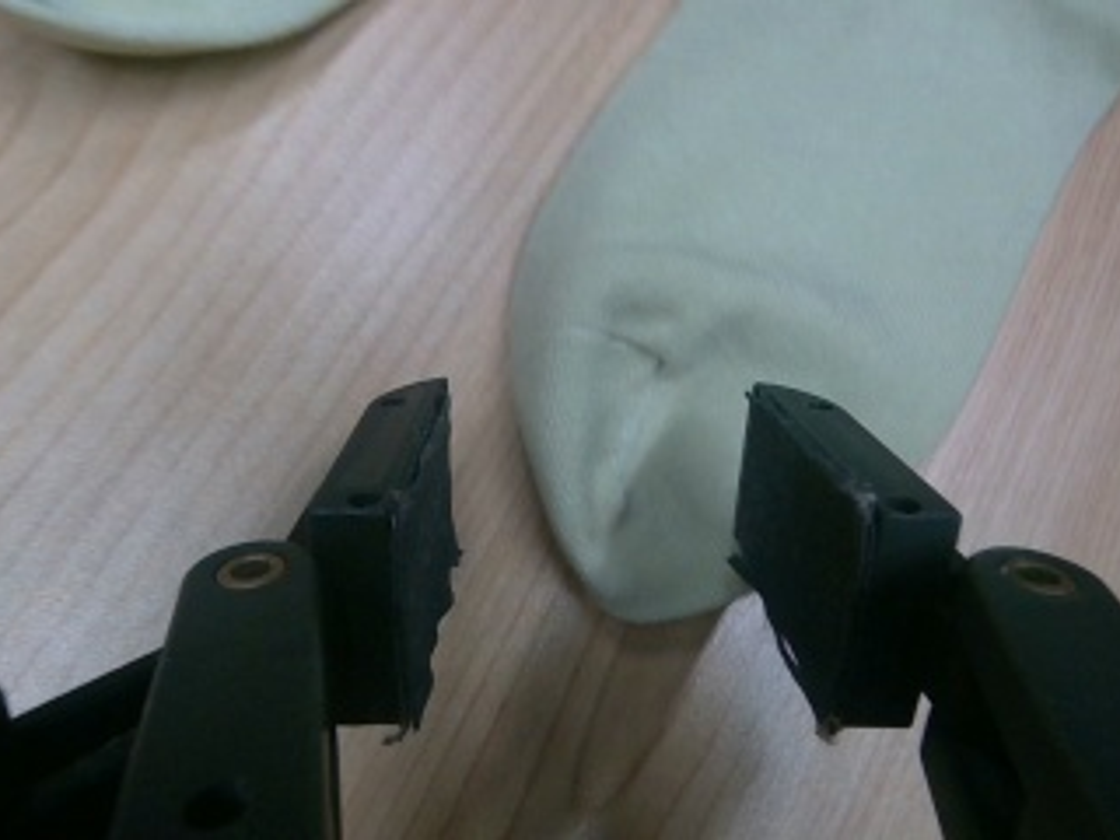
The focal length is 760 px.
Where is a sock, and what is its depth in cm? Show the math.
Pixel: (789, 222)
Edge pixels: (610, 103), (984, 350)
Span in the image = √((984 − 610)² + (350 − 103)²) = 448 px
True span ≈ 7.5 cm
Depth = focal length × true span ÷ span in the image = 760 × 7.5 ÷ 448 = 12.7 cm
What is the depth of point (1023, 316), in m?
0.128
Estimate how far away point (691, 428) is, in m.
0.116
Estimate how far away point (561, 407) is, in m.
0.112
